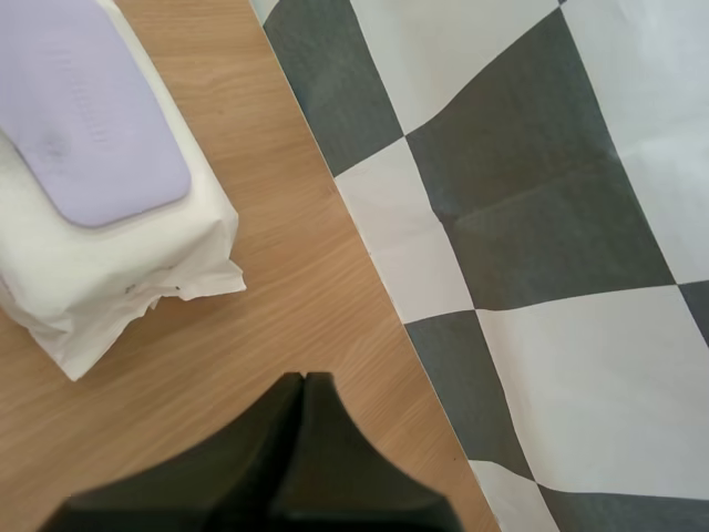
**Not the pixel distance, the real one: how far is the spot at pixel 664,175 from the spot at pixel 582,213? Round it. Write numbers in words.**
Four centimetres.

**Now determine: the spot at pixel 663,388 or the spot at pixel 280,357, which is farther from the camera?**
The spot at pixel 280,357.

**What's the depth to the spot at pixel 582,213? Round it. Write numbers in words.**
Twenty-five centimetres.

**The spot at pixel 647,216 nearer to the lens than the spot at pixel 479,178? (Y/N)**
Y.

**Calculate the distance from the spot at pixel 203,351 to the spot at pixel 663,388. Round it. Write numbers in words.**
Twenty-nine centimetres.

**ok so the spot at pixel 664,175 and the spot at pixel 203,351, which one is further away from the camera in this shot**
The spot at pixel 203,351.

